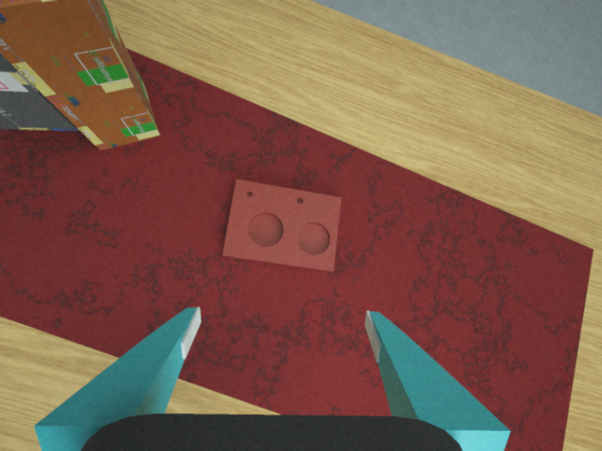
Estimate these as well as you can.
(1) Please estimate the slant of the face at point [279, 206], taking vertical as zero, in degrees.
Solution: Roughly 90 deg
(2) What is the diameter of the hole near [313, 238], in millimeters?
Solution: Roughly 31 mm
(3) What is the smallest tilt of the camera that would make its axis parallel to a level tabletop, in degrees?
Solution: Roughly 76 deg
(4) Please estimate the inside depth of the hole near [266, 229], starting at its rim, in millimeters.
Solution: Roughly 8 mm
